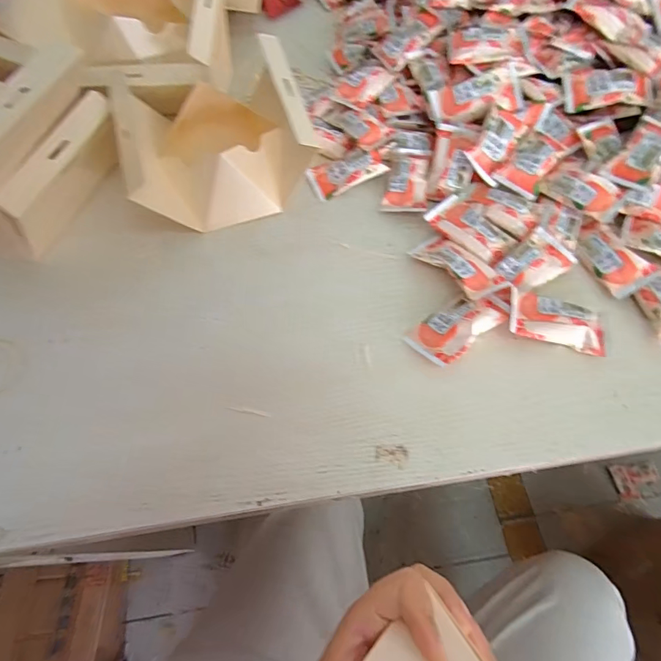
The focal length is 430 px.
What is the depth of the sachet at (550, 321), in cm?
31.4
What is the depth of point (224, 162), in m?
0.334
